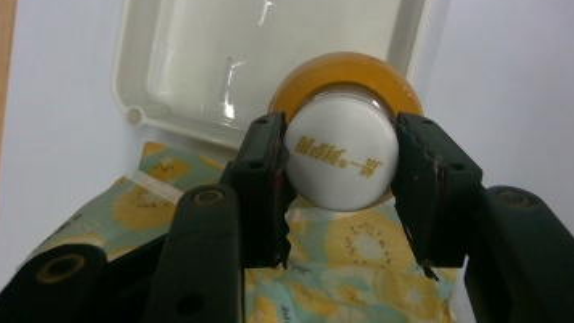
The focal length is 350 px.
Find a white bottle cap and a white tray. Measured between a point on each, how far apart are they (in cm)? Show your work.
White bottle cap: at (340, 135), depth ≈ 9.2 cm
White tray: at (248, 5), depth ≈ 26.6 cm
Difference in the image plane ≈ 11.1 cm
Depth difference = 26.6 − 9.2 = 17.4 cm
Total distance = √(difference in the image plane² + depth difference²) = √(11.1² + 17.4²) = 20.6 cm
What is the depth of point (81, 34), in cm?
29.0
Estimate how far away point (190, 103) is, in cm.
28.1
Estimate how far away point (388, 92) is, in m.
0.12
